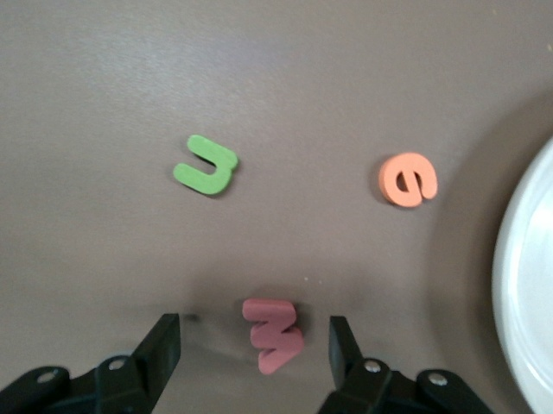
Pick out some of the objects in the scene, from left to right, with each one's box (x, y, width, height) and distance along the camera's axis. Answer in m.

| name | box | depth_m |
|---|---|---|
| orange letter | [379, 153, 59, 55] | 0.159 |
| white plate | [493, 139, 60, 275] | 0.162 |

